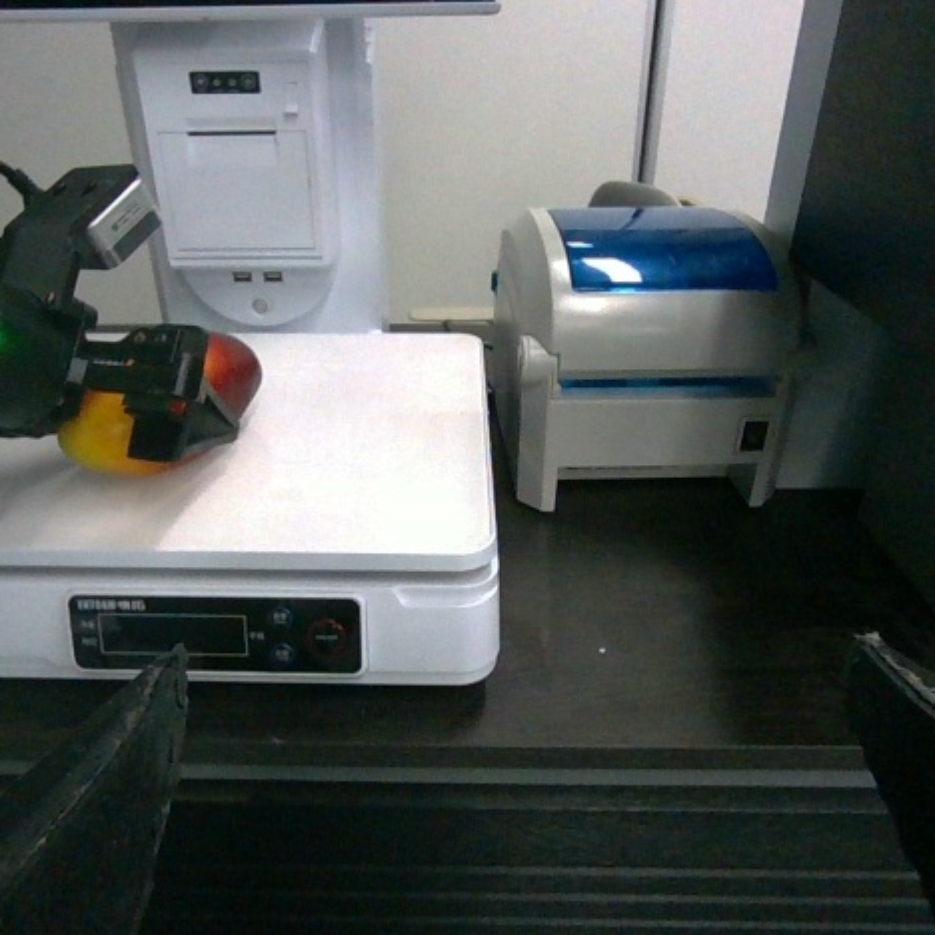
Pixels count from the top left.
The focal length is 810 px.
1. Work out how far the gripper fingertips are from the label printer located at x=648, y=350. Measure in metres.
0.416 metres.
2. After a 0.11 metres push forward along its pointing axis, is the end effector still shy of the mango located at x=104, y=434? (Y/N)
Y.
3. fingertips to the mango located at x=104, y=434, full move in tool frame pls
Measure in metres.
Left: 0.163 metres, down: 0.090 metres and forward: 0.254 metres.
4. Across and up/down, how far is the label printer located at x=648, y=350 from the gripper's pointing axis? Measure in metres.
Right: 0.113 metres and down: 0.097 metres.
